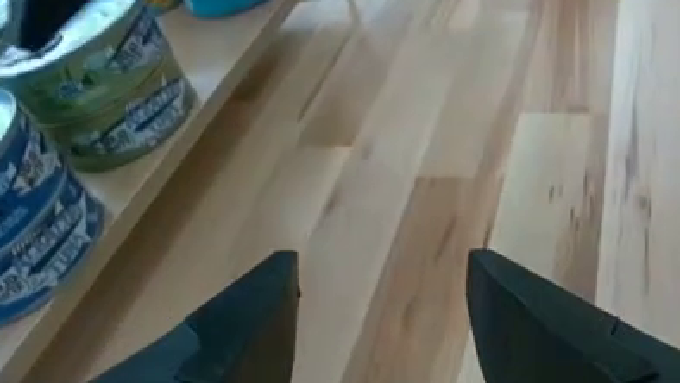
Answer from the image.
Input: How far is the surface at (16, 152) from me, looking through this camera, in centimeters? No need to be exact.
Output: 22
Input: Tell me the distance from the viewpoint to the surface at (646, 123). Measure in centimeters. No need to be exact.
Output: 27
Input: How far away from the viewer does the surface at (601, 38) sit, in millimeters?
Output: 321
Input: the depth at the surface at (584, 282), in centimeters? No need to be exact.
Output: 22
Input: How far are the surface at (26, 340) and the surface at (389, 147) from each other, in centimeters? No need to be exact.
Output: 19
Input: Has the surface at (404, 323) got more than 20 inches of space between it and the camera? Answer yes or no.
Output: no
